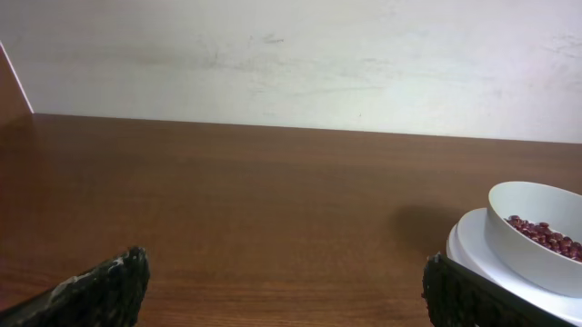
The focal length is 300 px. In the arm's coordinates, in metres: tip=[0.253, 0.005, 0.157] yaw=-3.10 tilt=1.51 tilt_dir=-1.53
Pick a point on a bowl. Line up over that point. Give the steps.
Bowl: at (542, 203)
Spot straight below the gripper: below the picture
Gap right in the picture ~ 0.271 m
Gap up in the picture ~ 0.183 m
Picture right, in the arm's axes = (cos(yaw), sin(yaw)) = (cos(-3.10), sin(-3.10)) = (-0.999, -0.042)
Picture up, in the arm's axes = (-sin(yaw), cos(yaw)) = (0.042, -0.999)
Move = gap right * picture right + gap up * picture up = 0.271 * (-0.999, -0.042) + 0.183 * (0.042, -0.999) = (-0.263, -0.194) m
Goal = tip + move = (0.253, 0.005) + (-0.263, -0.194) = (-0.010, -0.189) m
Length of the move = sqrt((-0.263)**2 + (-0.194)**2) = 0.327 m
Lined up to begin with (within 0.02 m)? 0.327 >= 0.02, so no
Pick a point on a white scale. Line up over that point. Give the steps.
White scale: at (469, 251)
Spot straight below the gripper: below the picture
Gap right in the picture ~ 0.180 m
Gap up in the picture ~ 0.142 m
Picture right, in the arm's axes = (cos(yaw), sin(yaw)) = (cos(-3.10), sin(-3.10)) = (-0.999, -0.042)
Picture up, in the arm's axes = (-sin(yaw), cos(yaw)) = (0.042, -0.999)
Move = gap right * picture right + gap up * picture up = 0.180 * (-0.999, -0.042) + 0.142 * (0.042, -0.999) = (-0.174, -0.149) m
Goal = tip + move = (0.253, 0.005) + (-0.174, -0.149) = (0.079, -0.144) m
Length of the move = sqrt((-0.174)**2 + (-0.149)**2) = 0.229 m
Lined up to begin with (within 0.02 m)? 0.229 >= 0.02, so no
